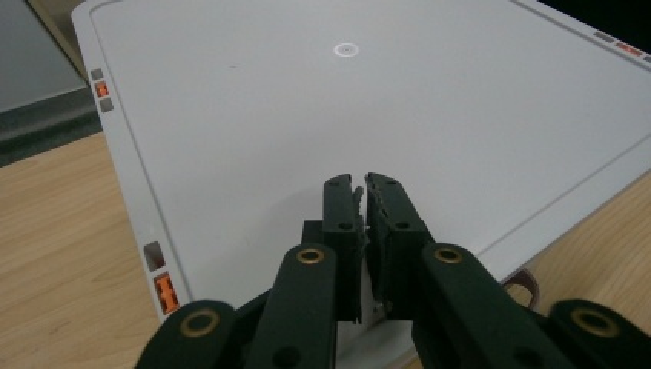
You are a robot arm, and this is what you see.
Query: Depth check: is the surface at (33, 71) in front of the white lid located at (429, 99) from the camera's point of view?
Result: No.
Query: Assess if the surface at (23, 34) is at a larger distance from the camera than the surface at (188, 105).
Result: Yes.
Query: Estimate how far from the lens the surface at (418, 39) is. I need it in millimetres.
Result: About 180 mm.
